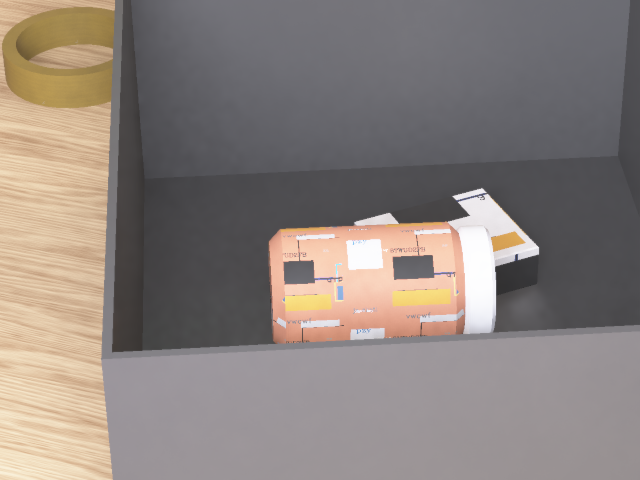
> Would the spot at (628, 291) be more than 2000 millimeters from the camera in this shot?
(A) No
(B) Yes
(A) No
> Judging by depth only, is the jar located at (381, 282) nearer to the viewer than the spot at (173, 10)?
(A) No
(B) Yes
(B) Yes
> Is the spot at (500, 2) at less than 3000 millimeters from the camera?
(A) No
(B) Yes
(B) Yes
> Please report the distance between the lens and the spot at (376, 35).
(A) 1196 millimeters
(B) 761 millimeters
(A) 1196 millimeters
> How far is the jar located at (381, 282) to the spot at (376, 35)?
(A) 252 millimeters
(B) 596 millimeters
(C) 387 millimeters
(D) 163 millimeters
(A) 252 millimeters
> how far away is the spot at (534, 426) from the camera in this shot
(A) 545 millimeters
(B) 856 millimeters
(B) 856 millimeters
